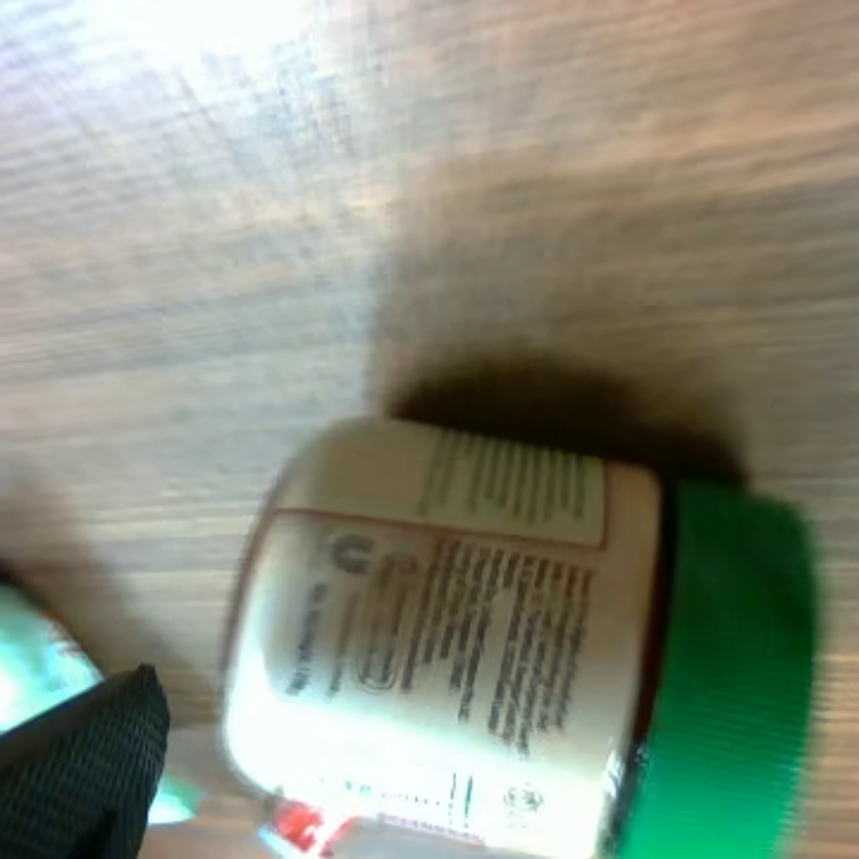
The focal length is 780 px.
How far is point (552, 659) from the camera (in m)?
0.110
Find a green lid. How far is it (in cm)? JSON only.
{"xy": [721, 767], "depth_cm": 11.0}
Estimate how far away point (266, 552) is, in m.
0.118
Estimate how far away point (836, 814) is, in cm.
23.4
